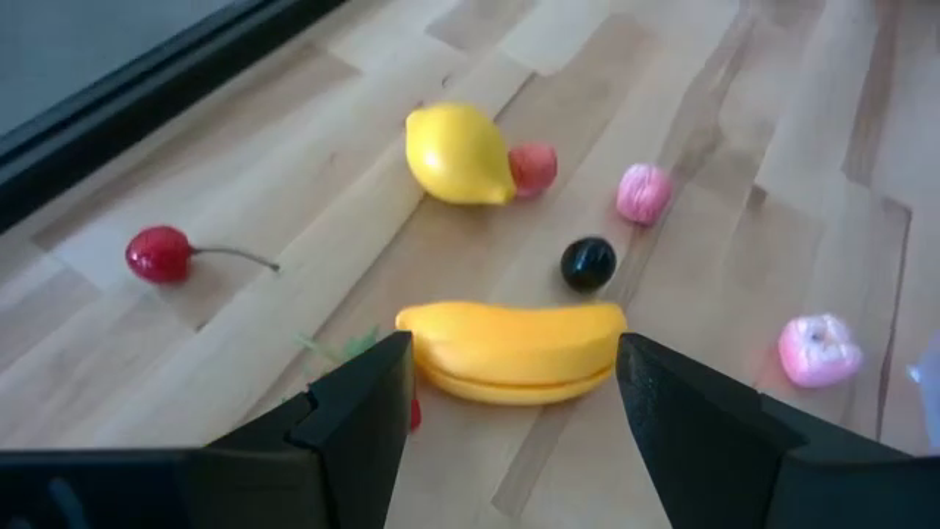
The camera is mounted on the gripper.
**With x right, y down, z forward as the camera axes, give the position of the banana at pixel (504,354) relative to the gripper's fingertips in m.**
[0.001, 0.011, 0.060]

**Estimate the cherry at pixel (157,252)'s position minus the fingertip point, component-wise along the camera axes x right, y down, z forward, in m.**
[-0.134, -0.026, 0.075]

